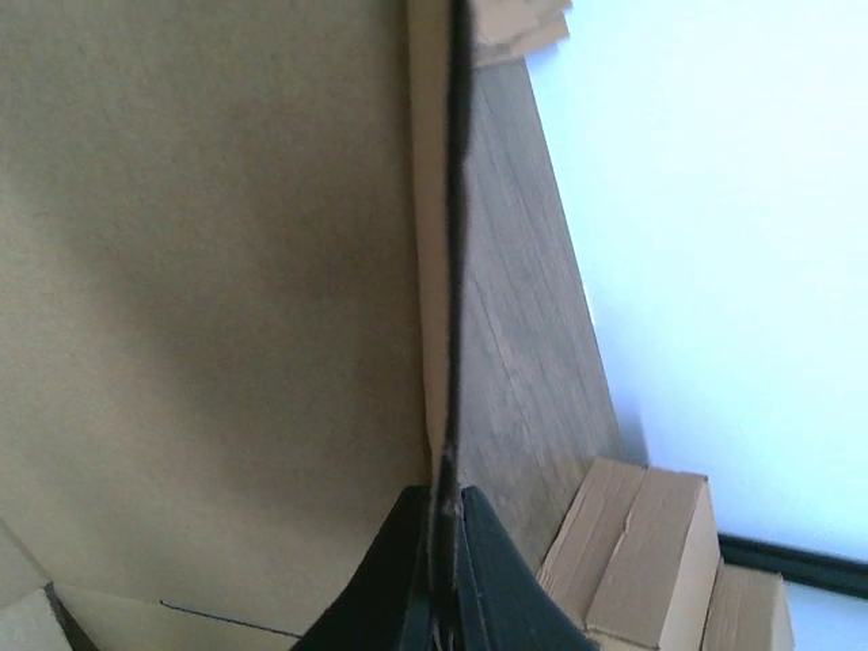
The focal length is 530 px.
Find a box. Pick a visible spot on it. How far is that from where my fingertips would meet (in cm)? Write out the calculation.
Where the fingertips would meet: at (440, 516), depth ≈ 9.5 cm
Box: at (749, 610), depth ≈ 45.9 cm
Forward = object depth - fingertip depth = 45.9 - 9.5 = 36.4 cm
Right of the fingertips ≈ 27.7 cm
Down from the fingertips ≈ 21.6 cm
Total distance = sqrt(forward^2 + right^2 + down^2) = sqrt(36.4^2 + 27.7^2 + 21.6^2) = 50.6 cm
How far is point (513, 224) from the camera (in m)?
0.430
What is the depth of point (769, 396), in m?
0.520
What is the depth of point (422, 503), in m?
0.084
